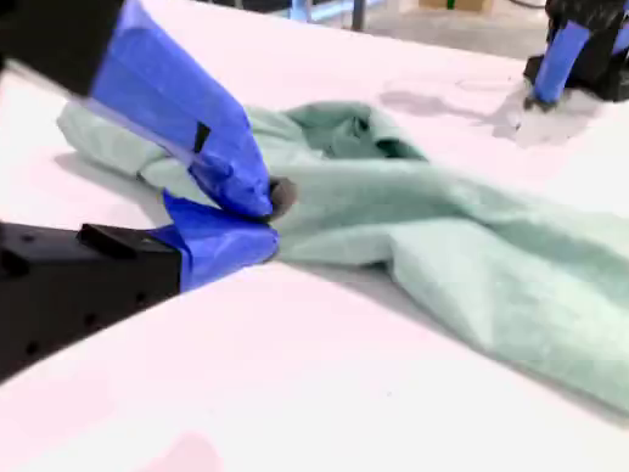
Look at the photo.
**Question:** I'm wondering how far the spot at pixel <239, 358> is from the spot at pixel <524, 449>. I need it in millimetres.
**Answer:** 99 mm.

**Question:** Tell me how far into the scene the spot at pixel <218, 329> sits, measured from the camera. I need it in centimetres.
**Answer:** 20.2 cm.

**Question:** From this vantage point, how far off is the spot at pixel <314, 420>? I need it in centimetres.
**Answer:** 16.9 cm.

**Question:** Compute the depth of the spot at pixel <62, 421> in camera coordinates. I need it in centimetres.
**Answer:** 16.1 cm.

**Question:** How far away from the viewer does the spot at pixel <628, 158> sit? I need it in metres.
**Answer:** 0.401 m.

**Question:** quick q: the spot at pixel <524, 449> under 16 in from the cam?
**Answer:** Yes.

